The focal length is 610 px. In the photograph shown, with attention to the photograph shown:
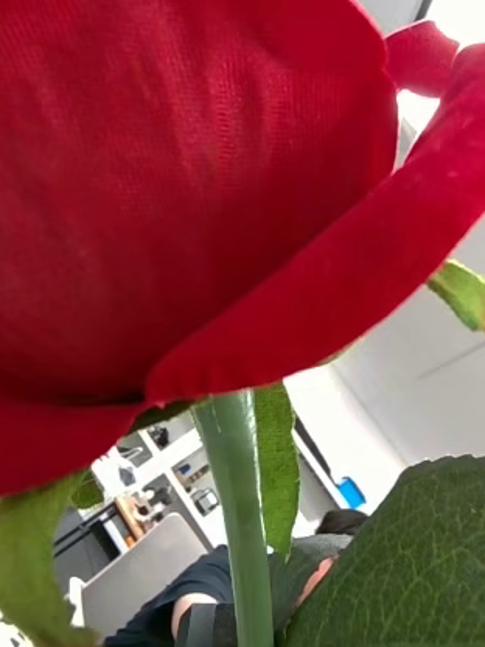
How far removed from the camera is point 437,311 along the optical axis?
11.910 ft

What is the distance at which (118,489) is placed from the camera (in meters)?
2.675

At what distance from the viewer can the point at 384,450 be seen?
5.281 metres

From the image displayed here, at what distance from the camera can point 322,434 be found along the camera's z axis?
547.1 cm

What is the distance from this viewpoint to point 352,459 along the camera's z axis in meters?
5.289

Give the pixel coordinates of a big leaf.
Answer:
(467, 644)

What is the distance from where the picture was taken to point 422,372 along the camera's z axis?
4.230 m

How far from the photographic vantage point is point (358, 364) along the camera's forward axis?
16.833 feet

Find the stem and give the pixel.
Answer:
[243,551]

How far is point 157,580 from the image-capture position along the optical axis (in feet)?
4.821
